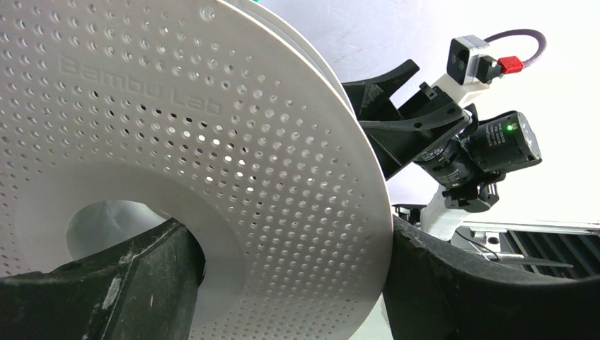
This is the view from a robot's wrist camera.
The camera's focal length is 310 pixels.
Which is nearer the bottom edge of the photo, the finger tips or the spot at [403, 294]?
the spot at [403, 294]

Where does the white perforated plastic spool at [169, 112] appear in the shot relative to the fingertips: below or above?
above

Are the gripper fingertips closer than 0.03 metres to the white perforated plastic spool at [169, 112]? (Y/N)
N

